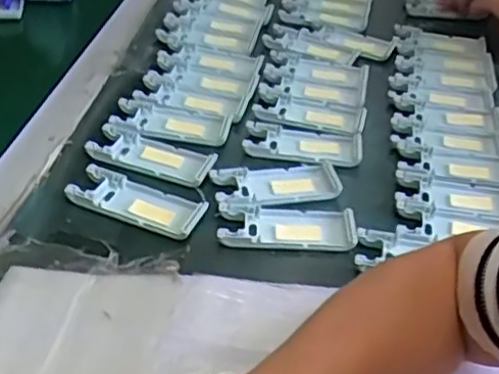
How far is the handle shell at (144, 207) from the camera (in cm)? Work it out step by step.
Edges: (68, 184), (195, 227)
Actual span ~ 10.5 cm
Span in the image = sqrt((195 - 68)**2 + (227 - 184)**2) = 134 px
Focal length ~ 650 px
Depth = focal length * actual span / span in the image = 650 * 10.5 / 134 = 50.9 cm
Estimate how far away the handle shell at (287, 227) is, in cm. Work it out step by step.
Edges: (217, 229), (356, 230)
Actual span ~ 10.8 cm
Span in the image = sqrt((356 - 217)**2 + (230 - 229)**2) = 139 px
Depth = focal length * actual span / span in the image = 650 * 10.8 / 139 = 50.5 cm
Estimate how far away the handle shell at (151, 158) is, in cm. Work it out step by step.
Edges: (87, 142), (207, 176)
Actual span ~ 10.6 cm
Span in the image = sqrt((207 - 87)**2 + (176 - 142)**2) = 125 px
Depth = focal length * actual span / span in the image = 650 * 10.6 / 125 = 55.1 cm
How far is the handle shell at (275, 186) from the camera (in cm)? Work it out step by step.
Edges: (213, 183), (338, 175)
Actual span ~ 10.3 cm
Span in the image = sqrt((338 - 213)**2 + (183 - 175)**2) = 125 px
Depth = focal length * actual span / span in the image = 650 * 10.3 / 125 = 53.6 cm
